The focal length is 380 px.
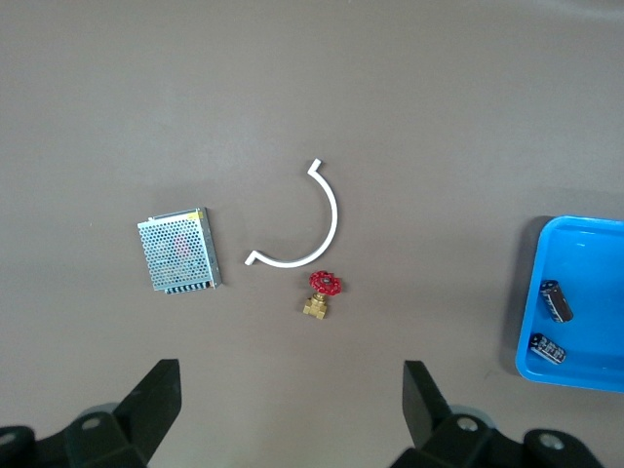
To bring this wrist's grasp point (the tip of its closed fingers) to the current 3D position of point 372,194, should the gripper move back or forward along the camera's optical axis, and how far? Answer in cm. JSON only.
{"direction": "forward", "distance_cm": 42.9}

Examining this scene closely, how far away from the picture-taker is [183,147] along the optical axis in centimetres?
60.1

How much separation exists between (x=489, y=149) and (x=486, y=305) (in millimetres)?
247

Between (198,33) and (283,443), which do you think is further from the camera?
(283,443)

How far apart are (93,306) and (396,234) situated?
0.53m

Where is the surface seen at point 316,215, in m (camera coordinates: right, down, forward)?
(0.002, -0.035, 0.603)

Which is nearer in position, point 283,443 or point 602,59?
point 602,59

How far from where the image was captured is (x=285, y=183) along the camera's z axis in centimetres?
59.9

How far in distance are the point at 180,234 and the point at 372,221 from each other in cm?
30.0

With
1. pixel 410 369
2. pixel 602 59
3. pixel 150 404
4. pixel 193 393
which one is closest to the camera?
pixel 150 404

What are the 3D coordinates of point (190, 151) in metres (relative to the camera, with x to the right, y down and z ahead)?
(-0.199, -0.138, 0.601)

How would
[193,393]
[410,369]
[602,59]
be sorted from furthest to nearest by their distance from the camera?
[193,393] → [602,59] → [410,369]

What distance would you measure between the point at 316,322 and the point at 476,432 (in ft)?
1.76

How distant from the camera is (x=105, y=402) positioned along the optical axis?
674 mm

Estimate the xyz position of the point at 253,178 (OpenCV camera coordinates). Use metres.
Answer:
(-0.099, -0.094, 0.601)

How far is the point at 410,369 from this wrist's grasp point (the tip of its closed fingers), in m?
0.05

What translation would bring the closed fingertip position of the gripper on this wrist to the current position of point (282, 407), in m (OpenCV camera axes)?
(-0.047, 0.232, 0.491)

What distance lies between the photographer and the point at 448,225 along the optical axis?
1.947 ft

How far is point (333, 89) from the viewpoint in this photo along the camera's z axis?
57.5 centimetres

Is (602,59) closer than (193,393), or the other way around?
(602,59)

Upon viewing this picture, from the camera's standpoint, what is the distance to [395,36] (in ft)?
1.83

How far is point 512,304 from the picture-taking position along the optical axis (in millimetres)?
605

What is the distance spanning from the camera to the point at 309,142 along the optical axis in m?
0.59

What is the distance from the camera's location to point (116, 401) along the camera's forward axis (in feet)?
2.21

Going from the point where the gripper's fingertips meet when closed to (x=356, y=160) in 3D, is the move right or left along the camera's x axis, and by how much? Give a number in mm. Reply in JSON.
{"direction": "right", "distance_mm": 74}

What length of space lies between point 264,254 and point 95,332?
0.34 metres

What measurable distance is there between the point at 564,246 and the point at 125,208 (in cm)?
70.6
